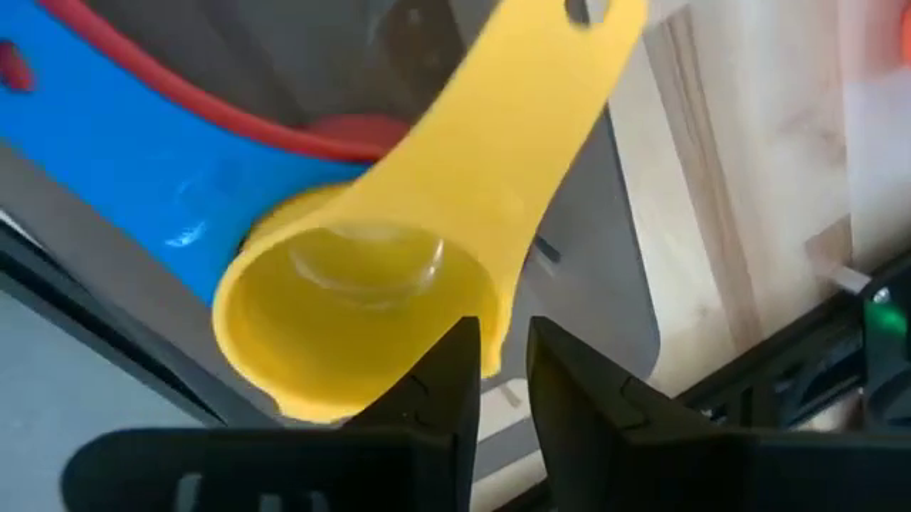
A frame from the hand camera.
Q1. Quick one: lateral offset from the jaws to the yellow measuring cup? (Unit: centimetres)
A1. About 3.7 cm to the left, I think.

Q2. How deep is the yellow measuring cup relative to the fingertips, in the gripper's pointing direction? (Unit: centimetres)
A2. Approximately 4.5 cm.

